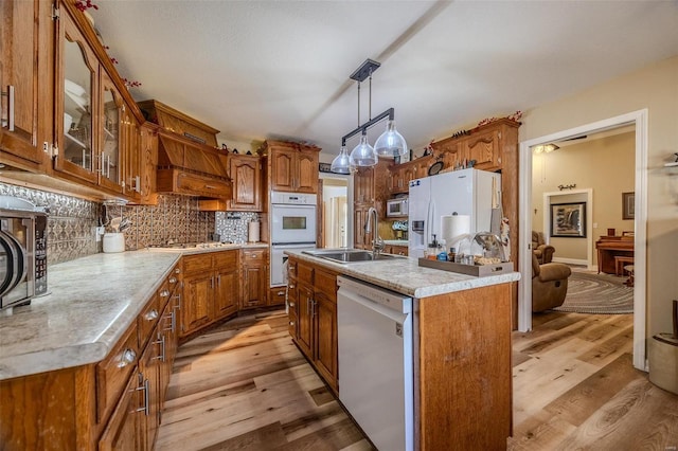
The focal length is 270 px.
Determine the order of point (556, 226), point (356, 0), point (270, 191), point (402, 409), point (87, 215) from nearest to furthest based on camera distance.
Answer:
point (402, 409) → point (356, 0) → point (87, 215) → point (270, 191) → point (556, 226)

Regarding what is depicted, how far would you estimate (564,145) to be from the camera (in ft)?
22.9

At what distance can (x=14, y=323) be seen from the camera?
76cm

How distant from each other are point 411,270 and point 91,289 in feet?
4.84

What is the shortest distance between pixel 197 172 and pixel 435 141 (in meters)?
3.26

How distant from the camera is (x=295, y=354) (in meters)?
2.51

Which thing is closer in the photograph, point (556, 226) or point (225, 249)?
point (225, 249)

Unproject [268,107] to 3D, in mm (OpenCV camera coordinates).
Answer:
(-774, -1298, 3018)

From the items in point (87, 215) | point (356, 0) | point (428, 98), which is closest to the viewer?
point (356, 0)

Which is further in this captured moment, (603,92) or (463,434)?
(603,92)

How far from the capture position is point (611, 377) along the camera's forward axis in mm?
2109

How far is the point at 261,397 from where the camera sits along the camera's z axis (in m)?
1.89

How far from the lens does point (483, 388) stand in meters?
1.31

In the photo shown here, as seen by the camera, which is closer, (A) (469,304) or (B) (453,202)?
(A) (469,304)

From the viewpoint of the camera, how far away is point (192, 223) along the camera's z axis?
3660 mm

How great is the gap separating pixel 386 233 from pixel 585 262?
5.77 meters

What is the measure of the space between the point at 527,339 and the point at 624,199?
5861 mm

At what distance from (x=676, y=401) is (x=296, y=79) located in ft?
12.0

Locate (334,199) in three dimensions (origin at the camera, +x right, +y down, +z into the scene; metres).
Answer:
(-0.13, -0.71, 7.50)

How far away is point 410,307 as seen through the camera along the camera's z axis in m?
1.17

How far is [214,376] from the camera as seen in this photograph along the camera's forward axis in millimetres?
2141

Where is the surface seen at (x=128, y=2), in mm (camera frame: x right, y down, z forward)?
(-1229, -1304, 1605)

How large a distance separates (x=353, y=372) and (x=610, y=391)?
193 centimetres
